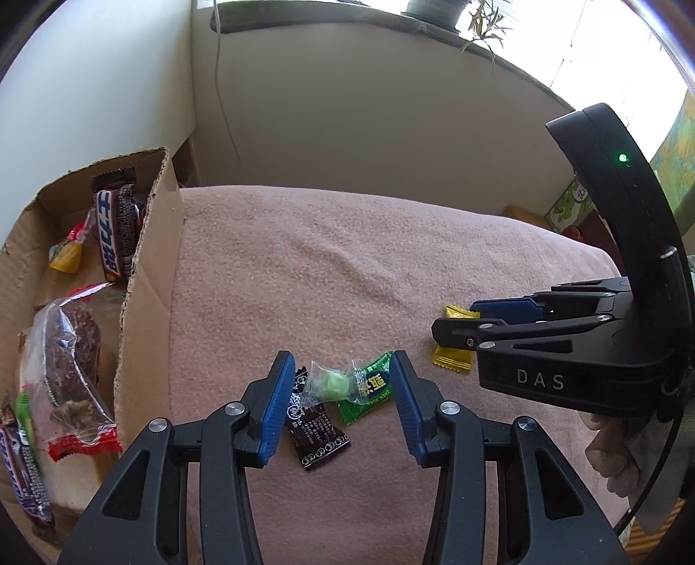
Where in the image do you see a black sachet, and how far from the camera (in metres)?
(315,435), 0.121 metres

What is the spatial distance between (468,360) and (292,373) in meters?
0.12

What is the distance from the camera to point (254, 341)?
0.487ft

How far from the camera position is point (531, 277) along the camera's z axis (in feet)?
0.72

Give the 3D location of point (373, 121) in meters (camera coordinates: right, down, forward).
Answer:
(0.071, -0.384, 0.526)

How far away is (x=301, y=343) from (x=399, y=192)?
66.8 cm

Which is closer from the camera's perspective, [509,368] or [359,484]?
[509,368]

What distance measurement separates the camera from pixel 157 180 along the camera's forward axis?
0.12 meters

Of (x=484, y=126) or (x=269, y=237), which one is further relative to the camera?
(x=484, y=126)

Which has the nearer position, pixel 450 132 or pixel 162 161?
pixel 162 161

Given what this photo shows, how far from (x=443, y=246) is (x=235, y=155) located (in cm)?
58.5

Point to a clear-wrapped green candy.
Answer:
(332, 387)

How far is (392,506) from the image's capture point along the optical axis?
0.360 feet

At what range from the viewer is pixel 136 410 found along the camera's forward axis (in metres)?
0.07

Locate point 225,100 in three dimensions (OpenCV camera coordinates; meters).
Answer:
(-0.260, -0.418, 0.444)

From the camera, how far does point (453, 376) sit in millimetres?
158

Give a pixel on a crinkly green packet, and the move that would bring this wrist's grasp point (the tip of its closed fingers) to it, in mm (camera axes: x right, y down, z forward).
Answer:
(369, 389), offset (15, 21, 10)

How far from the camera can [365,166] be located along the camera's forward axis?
0.64m

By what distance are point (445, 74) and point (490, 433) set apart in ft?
2.14

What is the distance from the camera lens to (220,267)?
0.17 m
